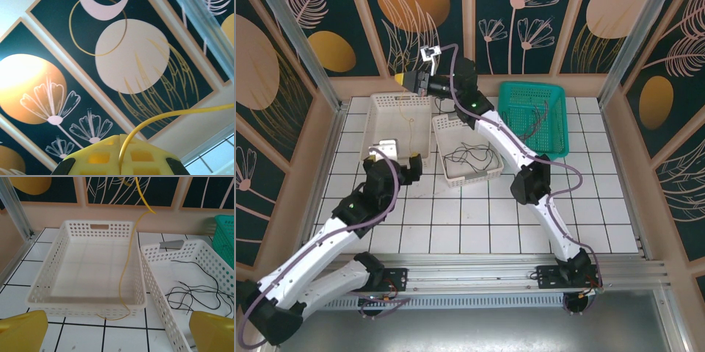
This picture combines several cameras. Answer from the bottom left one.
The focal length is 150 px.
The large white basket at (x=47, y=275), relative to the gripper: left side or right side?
left
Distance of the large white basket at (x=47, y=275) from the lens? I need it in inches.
15.0
